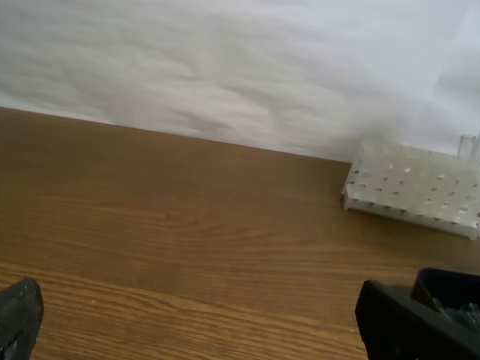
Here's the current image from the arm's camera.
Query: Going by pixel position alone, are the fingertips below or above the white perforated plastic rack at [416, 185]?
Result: Below
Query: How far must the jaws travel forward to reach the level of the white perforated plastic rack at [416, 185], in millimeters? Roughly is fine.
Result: 320 mm
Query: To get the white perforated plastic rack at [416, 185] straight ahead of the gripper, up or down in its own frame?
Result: Down
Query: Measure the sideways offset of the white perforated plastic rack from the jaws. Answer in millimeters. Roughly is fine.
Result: Right 283 mm
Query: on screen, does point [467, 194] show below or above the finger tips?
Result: Above
